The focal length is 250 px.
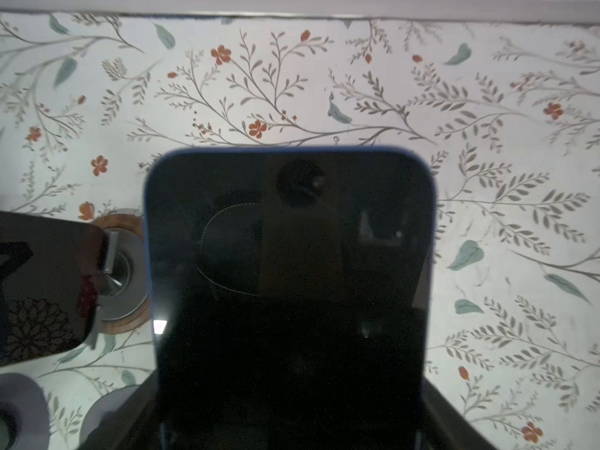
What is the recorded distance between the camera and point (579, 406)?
211mm

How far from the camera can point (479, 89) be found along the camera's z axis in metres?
0.229

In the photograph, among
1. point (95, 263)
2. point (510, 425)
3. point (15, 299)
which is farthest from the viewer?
point (510, 425)

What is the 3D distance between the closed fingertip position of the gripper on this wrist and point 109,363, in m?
0.200

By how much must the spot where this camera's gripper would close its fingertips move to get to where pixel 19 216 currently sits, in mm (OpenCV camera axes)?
(-135, -52, 24)

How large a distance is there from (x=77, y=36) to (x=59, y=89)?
52mm

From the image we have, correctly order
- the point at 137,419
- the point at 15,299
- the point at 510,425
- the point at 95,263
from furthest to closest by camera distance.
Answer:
the point at 510,425
the point at 95,263
the point at 15,299
the point at 137,419

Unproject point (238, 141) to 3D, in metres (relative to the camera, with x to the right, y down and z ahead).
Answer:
(-0.056, -0.071, 0.222)

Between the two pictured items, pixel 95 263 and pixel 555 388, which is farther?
pixel 555 388

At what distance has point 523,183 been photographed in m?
0.223

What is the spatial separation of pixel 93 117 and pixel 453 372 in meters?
0.374

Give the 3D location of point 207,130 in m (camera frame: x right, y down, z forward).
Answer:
(-0.084, -0.080, 0.222)

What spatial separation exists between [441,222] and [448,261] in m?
0.030

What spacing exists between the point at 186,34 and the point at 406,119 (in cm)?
21.7

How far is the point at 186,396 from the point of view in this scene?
6.5 cm

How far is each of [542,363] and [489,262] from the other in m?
0.082

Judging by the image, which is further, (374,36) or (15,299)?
(374,36)

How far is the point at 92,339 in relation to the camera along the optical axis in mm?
151

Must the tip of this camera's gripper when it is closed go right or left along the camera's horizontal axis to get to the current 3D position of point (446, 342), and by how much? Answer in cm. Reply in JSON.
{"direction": "right", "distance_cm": 12.4}

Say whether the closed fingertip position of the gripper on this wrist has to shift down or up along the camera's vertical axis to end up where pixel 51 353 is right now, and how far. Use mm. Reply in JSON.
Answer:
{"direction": "down", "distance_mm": 21}

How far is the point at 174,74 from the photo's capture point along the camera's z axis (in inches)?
8.86

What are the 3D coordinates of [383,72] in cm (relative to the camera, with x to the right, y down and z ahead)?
(7.5, -13.0, 22.9)

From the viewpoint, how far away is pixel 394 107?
0.226 metres

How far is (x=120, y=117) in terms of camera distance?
0.221 meters

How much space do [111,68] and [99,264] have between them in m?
0.182

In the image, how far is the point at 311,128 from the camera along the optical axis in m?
0.224

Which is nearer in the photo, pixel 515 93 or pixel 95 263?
pixel 95 263
